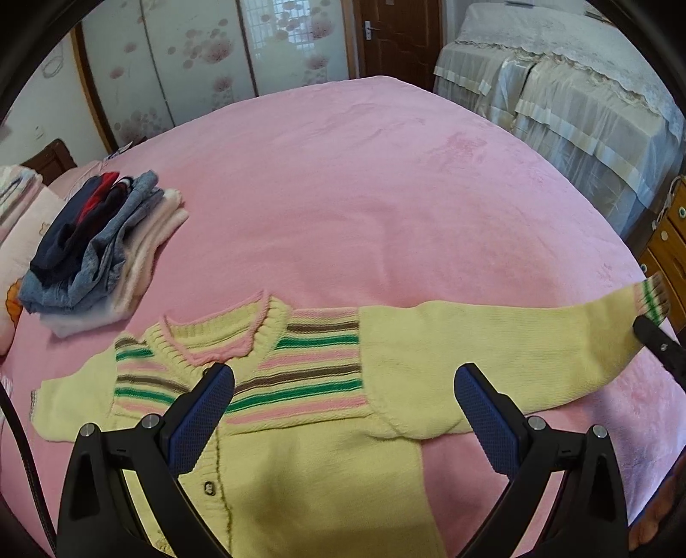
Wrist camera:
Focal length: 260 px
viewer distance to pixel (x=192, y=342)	9 inches
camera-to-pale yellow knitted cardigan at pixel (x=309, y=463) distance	6 inches
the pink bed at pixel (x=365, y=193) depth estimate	13 inches
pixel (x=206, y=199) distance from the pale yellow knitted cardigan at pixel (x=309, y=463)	17 inches
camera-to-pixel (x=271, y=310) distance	9 inches
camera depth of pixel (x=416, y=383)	7 inches
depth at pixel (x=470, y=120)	20 inches
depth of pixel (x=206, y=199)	15 inches
